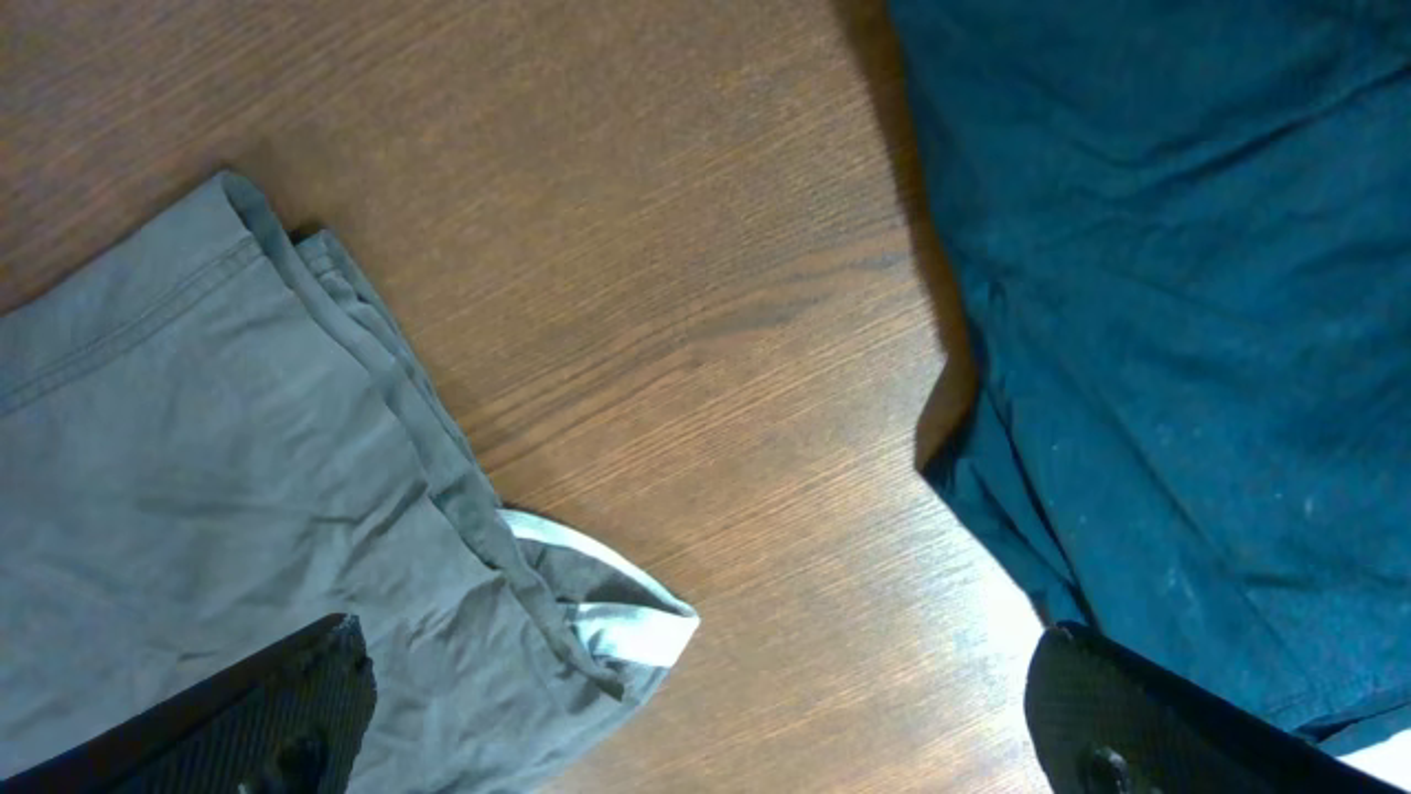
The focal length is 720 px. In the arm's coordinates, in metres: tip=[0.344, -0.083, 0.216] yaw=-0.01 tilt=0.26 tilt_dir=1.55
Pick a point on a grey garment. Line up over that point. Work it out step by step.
Grey garment: at (248, 492)
Going straight down, the gripper lands at: (700, 386)
Offset right in the image: about -0.210 m
Offset up in the image: about -0.051 m
Image right, in the arm's axes = (cos(yaw), sin(yaw)) = (cos(-0.01), sin(-0.01)) = (1.000, -0.010)
Image up, in the arm's axes = (-sin(yaw), cos(yaw)) = (0.010, 1.000)
Move = offset right * image right + offset up * image up = -0.210 * (1.000, -0.010) + (-0.051) * (0.010, 1.000) = (-0.211, -0.049) m
New position = tip + move = (0.344, -0.083) + (-0.211, -0.049) = (0.133, -0.132) m
Length of the move = sqrt((-0.211)^2 + (-0.049)^2) = 0.217 m
Lined up to begin with (within 0.02 m)? 0.217 >= 0.02, so no
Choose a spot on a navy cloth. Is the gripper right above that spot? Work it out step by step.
Navy cloth: at (1162, 142)
Going straight down, the gripper lands at: (700, 386)
Offset right in the image: about 0.172 m
Offset up in the image: about 0.100 m
Image right, in the arm's axes = (cos(yaw), sin(yaw)) = (cos(-0.01), sin(-0.01)) = (1.000, -0.010)
Image up, in the arm's axes = (-sin(yaw), cos(yaw)) = (0.010, 1.000)
Move = offset right * image right + offset up * image up = 0.172 * (1.000, -0.010) + 0.100 * (0.010, 1.000) = (0.173, 0.098) m
New position = tip + move = (0.344, -0.083) + (0.173, 0.098) = (0.517, 0.015) m
Length of the move = sqrt(0.173^2 + 0.098^2) = 0.199 m
Lined up (within 0.02 m)? 0.199 >= 0.02, so no
